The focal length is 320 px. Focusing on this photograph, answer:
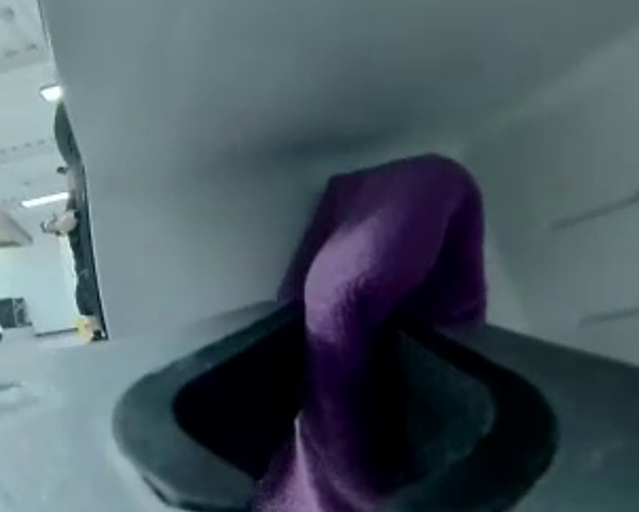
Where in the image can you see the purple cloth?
[381, 280]

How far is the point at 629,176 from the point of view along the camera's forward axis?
11.7 centimetres

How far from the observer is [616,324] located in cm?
14.3

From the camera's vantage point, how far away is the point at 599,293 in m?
0.147

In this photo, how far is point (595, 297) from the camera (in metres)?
0.149
